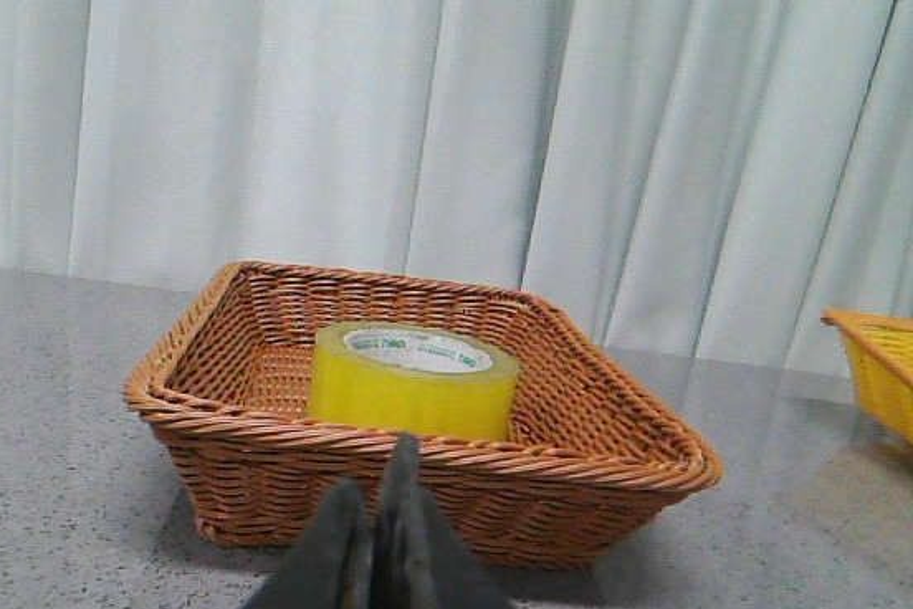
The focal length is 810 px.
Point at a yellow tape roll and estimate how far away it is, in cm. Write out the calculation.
Pixel: (429, 381)
Edges: (314, 366), (514, 392)
Apparent size = √((514 - 314)² + (392 - 366)²) = 202 px
Physical size ≈ 10.4 cm
Depth = focal length × physical size / apparent size = 810 × 10.4 / 202 = 41.7 cm
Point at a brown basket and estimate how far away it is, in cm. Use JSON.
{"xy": [503, 500], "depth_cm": 31.6}
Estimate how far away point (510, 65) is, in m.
0.74
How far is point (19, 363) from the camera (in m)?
0.53
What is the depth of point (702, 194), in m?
0.79
